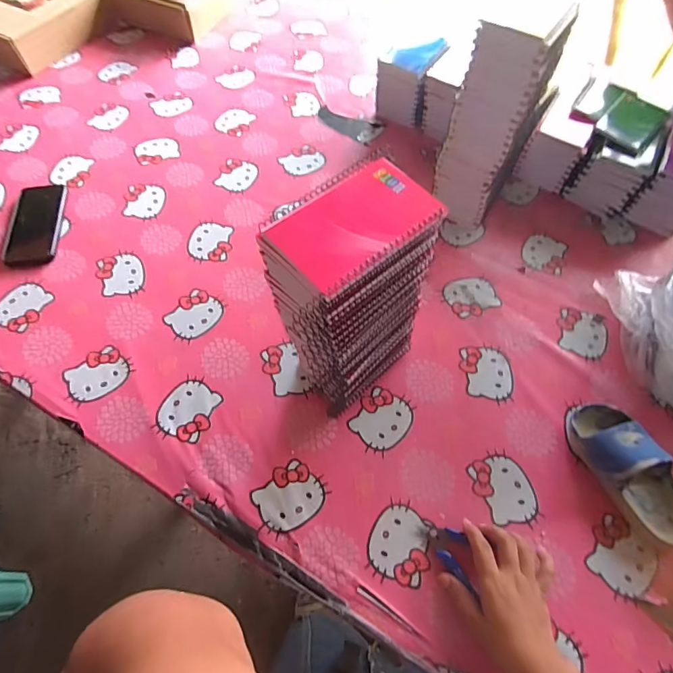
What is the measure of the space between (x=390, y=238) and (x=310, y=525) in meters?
0.345

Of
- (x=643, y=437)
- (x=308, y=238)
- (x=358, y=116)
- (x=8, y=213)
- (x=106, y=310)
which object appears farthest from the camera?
(x=358, y=116)

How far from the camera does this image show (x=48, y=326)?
2.065 feet

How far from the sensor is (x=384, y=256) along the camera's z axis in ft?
1.064

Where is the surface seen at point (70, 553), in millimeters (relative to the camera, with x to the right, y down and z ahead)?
(-802, 660, 1256)

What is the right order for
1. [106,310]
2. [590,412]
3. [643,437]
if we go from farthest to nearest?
[106,310] → [590,412] → [643,437]

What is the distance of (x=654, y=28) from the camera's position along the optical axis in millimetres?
1314

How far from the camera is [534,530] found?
18.81 inches

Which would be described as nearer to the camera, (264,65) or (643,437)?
(643,437)

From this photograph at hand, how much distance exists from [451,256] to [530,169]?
9.73 inches

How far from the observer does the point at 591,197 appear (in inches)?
28.29

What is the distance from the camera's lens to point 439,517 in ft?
1.589

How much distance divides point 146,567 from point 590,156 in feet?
4.832

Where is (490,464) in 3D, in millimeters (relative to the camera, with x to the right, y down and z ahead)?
(198, 165, 517)

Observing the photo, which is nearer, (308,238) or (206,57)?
(308,238)

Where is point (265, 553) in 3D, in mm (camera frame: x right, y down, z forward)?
(-80, 250, 468)

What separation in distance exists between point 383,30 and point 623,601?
1215 mm

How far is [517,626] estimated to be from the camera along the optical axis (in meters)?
0.375

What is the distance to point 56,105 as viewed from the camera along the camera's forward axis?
88.9 cm

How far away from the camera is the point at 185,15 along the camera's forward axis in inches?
37.58

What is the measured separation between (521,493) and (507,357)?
0.624 feet

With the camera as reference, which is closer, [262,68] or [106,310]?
[106,310]

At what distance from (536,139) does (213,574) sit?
4.326 ft
